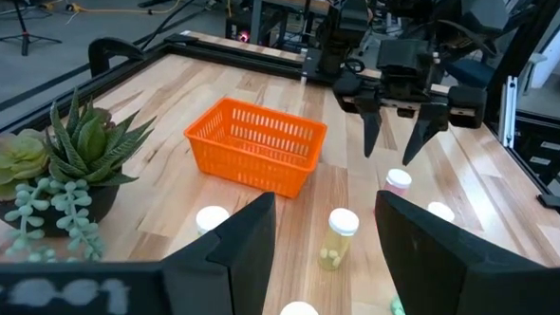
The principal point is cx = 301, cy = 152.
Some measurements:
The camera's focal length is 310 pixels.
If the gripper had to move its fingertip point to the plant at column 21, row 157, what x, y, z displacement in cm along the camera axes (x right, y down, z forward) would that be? [-22.9, -1.4, 12.9]
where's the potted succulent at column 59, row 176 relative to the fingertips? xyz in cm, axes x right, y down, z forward [-19.6, 0.0, 12.4]
